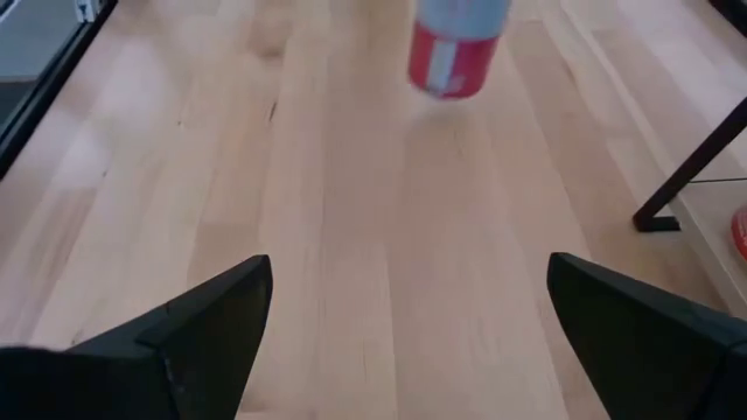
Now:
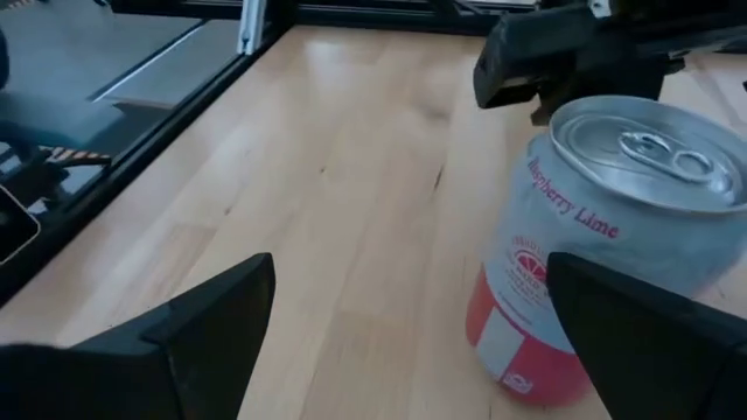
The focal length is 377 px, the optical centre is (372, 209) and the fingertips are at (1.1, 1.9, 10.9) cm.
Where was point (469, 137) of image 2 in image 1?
[299, 67]
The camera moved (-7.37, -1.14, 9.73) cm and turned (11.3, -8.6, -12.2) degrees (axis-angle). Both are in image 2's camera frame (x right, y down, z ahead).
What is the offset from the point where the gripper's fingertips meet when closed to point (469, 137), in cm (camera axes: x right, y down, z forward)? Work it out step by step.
Same point in image 1: (299, 67)
Lens distortion: small
Without the rotation = (299, 67) rotated by (-11.3, 8.6, 12.2) degrees = (380, 142)
Parallax in x = 380 - 469 = -89 px
Pixels from centre = 380 - 372 = 8 px
Depth = (focal length × move right - pixels from centre × move ahead) / parallax = (377 × (-7.37) - 8 × 9.73) / (-89) = (-2778.49 - 77.84) / (-89) = -2856.33 / (-89) = 32.1 cm
Right of the camera = (x - centre x) × depth / focal length = (469 - 372) × 32.1 / 377 = 8.3 cm
Down from the camera = (y - centre y) × depth / focal length = (137 - 209) × 32.1 / 377 = -6.1 cm
Offset = (right, down, depth) - fingertips = (8.3, -6.1, 32.1) - (1.1, 1.9, 10.9) = (7.2, -8.0, 21.2) cm
Would closing now pinch that exact spot? no
